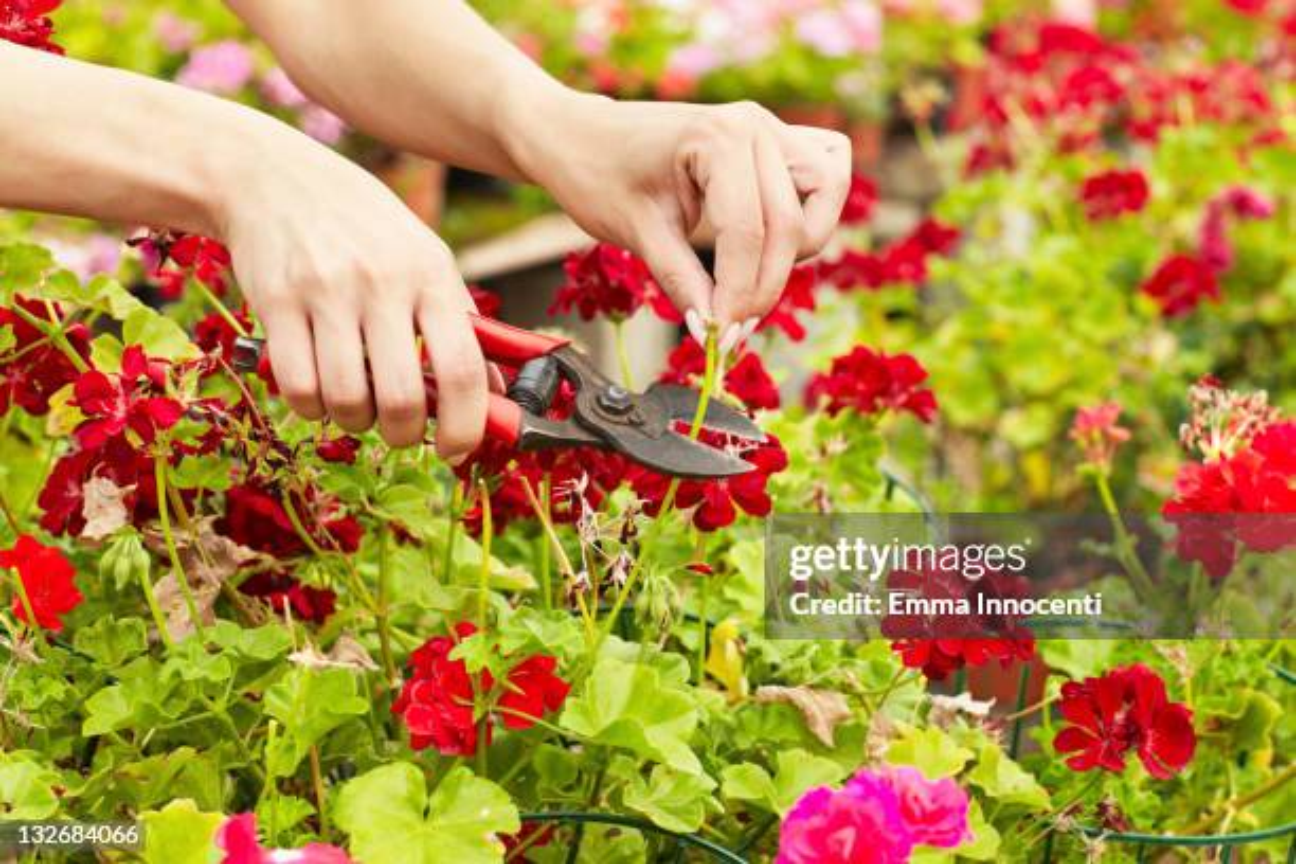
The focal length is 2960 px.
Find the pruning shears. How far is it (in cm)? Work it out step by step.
Pixel: (589, 405)
Edges: (238, 342), (763, 439)
Size in pixels = √((763 − 238)² + (439 − 342)²) = 534 px
Physical size ≈ 19.4 cm
Distance from the camera = focal length × physical size / size in pixels = 2960 × 19.4 / 534 = 107.5 cm
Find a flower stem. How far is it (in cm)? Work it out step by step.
Pixel: (670, 492)
Edges: (594, 653), (712, 327)
Size in pixels = √((712 − 594)² + (653 − 327)²) = 347 px
Physical size ≈ 12.7 cm
Distance from the camera = focal length × physical size / size in pixels = 2960 × 12.7 / 347 = 108.3 cm
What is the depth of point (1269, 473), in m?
1.243
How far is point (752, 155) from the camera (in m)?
1.106
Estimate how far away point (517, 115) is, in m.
1.197
